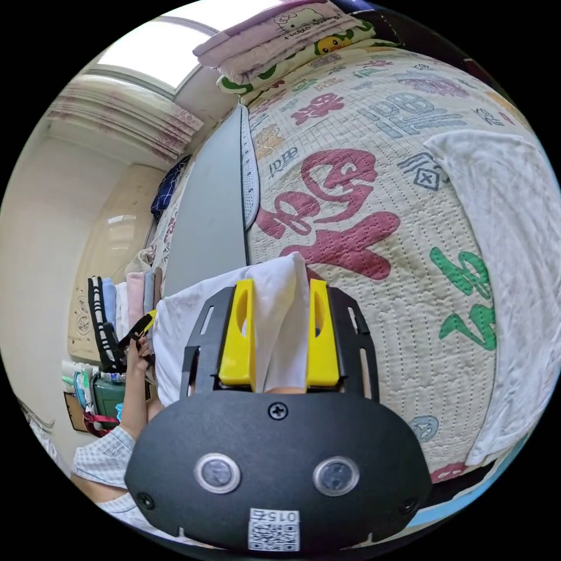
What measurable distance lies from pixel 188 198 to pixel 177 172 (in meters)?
1.182

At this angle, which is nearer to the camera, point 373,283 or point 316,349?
point 316,349

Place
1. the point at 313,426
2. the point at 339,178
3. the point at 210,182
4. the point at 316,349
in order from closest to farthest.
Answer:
1. the point at 313,426
2. the point at 316,349
3. the point at 339,178
4. the point at 210,182

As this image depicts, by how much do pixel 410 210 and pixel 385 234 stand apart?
43mm

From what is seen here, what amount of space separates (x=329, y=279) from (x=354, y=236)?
0.197ft

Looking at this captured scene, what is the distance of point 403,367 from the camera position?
0.408 ft

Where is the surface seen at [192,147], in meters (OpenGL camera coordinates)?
(-1.019, 1.575, -1.332)

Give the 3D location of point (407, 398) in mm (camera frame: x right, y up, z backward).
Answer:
(127, -115, -112)

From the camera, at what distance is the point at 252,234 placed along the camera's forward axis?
0.297m

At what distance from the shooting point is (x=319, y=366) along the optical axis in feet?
0.209

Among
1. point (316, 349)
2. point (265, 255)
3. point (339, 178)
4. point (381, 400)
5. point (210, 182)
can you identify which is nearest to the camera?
point (316, 349)

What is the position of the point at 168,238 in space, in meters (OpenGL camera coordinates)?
(-0.639, 0.265, -0.786)

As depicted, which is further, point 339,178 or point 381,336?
point 339,178

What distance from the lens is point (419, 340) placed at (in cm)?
12.1

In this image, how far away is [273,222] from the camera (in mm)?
272

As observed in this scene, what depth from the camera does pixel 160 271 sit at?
772 mm

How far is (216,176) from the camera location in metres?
0.483

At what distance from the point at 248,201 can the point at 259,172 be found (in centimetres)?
9.9

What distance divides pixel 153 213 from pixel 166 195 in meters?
0.289

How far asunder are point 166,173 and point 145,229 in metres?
0.906

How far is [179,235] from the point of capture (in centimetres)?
57.3

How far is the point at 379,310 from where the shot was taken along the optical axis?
0.510ft

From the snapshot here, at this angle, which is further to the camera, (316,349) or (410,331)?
(410,331)
